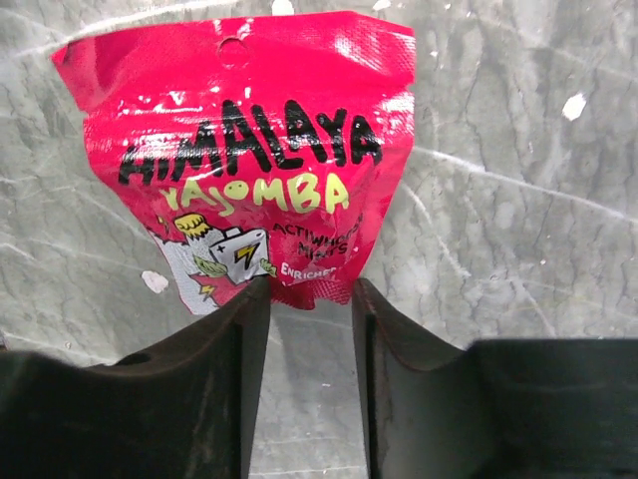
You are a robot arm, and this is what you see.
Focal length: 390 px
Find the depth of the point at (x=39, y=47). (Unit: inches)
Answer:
Around 4.7 in.
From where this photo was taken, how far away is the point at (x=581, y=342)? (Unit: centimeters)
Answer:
Around 3.5 cm.
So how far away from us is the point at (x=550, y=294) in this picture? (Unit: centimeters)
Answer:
Around 15.1 cm.
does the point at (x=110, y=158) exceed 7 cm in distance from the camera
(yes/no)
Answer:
Yes.
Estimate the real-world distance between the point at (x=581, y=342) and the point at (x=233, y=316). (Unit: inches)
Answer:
Around 3.2 in.
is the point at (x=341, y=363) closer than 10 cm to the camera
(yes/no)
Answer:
No.
